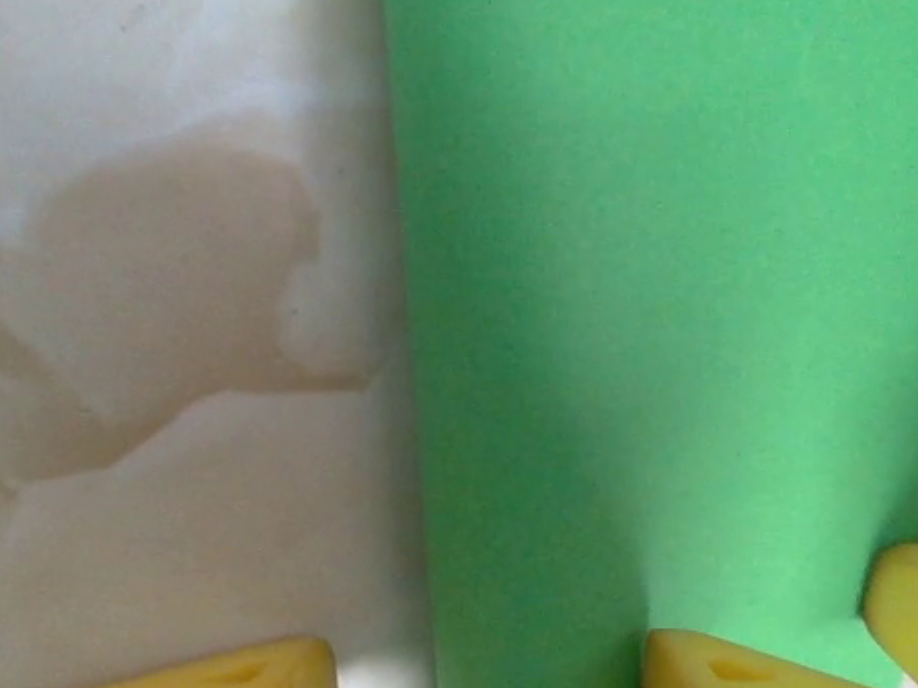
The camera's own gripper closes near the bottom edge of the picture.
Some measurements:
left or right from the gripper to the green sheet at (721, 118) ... Right.
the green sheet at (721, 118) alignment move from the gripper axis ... Right 2.7 cm; up 5.8 cm.
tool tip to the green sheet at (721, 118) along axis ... 2.6 cm.
